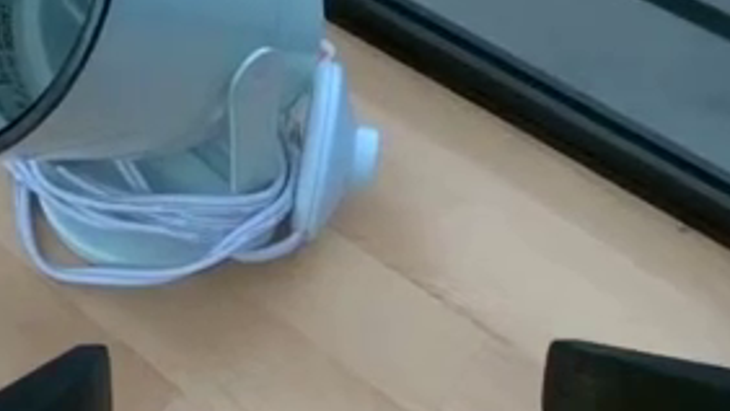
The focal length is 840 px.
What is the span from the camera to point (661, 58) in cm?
164.5

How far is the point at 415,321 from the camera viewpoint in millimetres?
335

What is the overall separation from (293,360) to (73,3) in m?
0.158

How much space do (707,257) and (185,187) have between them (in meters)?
0.223

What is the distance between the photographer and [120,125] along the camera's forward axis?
0.715 ft

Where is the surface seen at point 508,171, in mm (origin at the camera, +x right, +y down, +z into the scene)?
(62, -15, 386)

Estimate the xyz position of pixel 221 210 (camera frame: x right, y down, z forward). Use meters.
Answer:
(-0.052, 0.002, 0.296)

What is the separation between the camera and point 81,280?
12.42 inches

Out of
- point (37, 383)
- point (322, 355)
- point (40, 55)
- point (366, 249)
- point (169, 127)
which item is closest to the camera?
point (37, 383)

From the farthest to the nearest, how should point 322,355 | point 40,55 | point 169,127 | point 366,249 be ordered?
point 366,249 → point 322,355 → point 40,55 → point 169,127

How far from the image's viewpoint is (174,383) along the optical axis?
0.306 meters

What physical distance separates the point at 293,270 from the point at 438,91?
121 mm

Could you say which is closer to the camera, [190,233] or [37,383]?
[37,383]

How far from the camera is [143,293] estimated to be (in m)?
0.325

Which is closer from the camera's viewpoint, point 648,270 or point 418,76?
point 648,270

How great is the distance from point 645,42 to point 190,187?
150.3cm

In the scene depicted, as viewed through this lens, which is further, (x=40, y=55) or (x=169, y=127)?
(x=40, y=55)

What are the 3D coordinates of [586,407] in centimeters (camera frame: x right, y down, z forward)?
(2.5, 2.3, 9.9)

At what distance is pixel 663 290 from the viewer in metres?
0.361

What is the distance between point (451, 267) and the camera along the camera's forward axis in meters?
0.353

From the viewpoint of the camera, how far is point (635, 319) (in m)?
0.351

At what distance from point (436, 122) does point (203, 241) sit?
14.2 centimetres

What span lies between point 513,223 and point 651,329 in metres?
0.069
